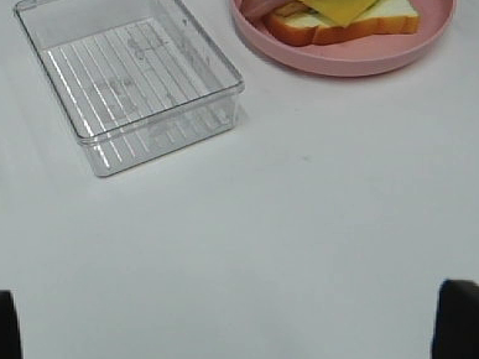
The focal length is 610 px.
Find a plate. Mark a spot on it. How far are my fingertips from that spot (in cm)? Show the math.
Where the fingertips would meet: pixel (222, 328), depth ≈ 12.1 cm
Plate: pixel (371, 55), depth ≈ 54.9 cm
Forward = object depth - fingertip depth = 54.9 - 12.1 = 42.8 cm
Right of the fingertips ≈ 13.4 cm
Down from the fingertips ≈ -13.3 cm
Distance = sqrt(forward^2 + right^2 + down^2) = sqrt(42.8^2 + 13.4^2 + (-13.3)^2) = 46.8 cm
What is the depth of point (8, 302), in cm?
11.4
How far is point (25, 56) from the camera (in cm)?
56.3
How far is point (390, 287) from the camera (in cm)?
40.1
